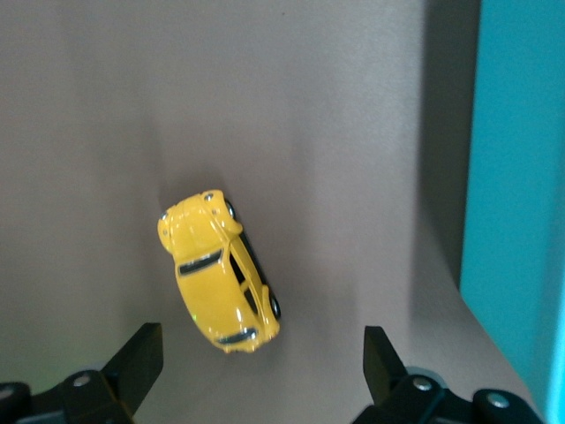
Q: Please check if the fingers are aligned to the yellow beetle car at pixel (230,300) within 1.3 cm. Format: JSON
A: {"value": false}
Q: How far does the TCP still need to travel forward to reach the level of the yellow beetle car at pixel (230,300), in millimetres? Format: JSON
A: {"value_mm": 33}
